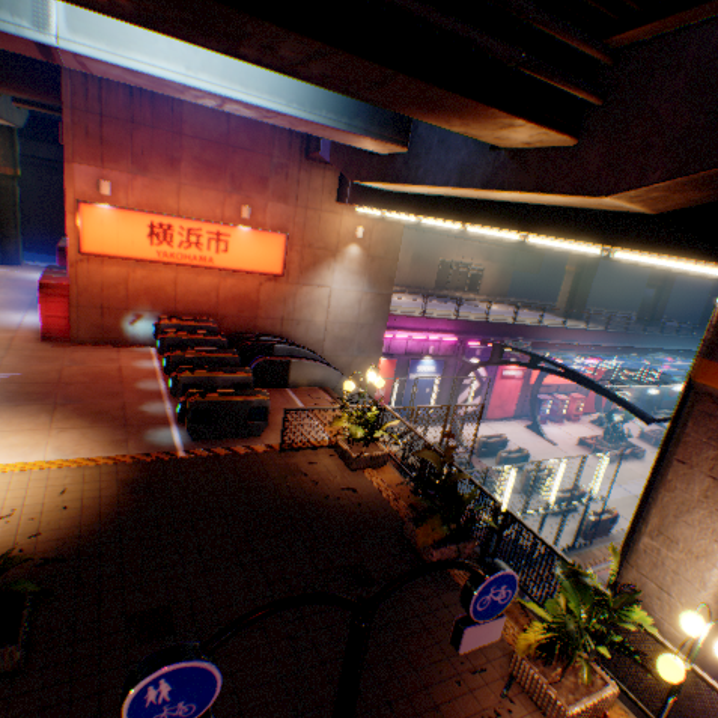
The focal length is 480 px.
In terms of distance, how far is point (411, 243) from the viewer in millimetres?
50124

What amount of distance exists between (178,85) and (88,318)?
33.5 ft

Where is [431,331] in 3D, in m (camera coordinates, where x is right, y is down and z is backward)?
(4.51, -1.60, -29.12)

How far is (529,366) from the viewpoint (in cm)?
2424

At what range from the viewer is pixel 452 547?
8738mm

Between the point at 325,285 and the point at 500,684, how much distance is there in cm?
1660

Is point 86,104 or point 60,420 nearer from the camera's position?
point 60,420

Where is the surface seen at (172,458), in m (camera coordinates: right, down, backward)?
(-4.17, 2.28, -11.26)

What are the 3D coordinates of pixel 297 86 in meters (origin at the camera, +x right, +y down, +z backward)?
(-1.26, -5.81, -10.85)

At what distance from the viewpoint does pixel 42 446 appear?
11049 millimetres

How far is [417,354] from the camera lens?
29183 millimetres

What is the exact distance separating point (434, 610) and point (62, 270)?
18.2m

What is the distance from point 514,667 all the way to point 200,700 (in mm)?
5258

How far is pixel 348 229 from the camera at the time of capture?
67.1 ft

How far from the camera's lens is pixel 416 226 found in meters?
49.7

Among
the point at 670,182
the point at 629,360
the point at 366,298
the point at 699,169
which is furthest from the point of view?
the point at 629,360

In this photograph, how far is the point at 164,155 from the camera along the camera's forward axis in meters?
17.1

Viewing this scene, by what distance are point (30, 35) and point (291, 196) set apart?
416 inches

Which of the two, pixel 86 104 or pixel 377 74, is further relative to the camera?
pixel 86 104

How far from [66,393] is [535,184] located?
1282cm

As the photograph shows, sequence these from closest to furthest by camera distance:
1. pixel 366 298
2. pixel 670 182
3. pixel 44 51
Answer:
pixel 670 182, pixel 44 51, pixel 366 298

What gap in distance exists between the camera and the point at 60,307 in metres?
17.4

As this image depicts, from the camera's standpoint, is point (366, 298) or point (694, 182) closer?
point (694, 182)
